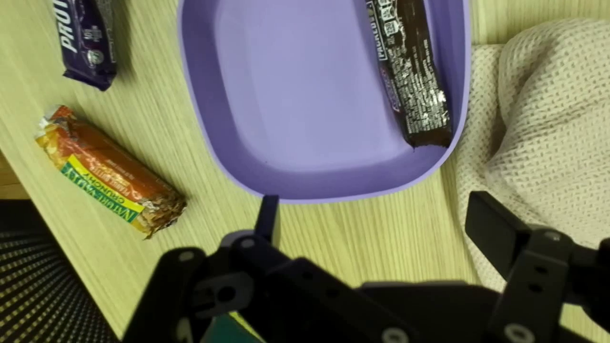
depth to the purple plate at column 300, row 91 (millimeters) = 262
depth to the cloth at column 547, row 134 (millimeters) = 199
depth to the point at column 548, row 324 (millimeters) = 71
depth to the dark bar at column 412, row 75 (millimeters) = 224
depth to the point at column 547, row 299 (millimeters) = 78
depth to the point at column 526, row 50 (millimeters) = 214
